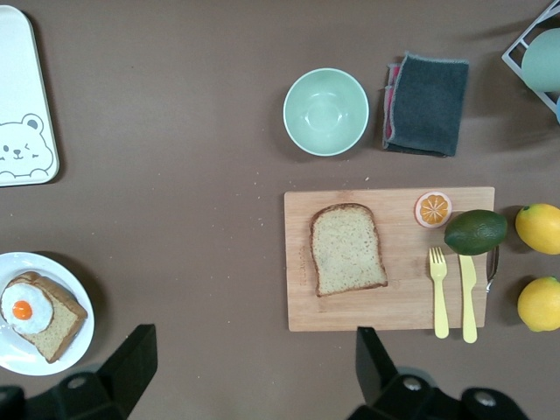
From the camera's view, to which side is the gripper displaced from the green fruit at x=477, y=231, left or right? Left
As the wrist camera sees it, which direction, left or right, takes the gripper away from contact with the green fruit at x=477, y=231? Left
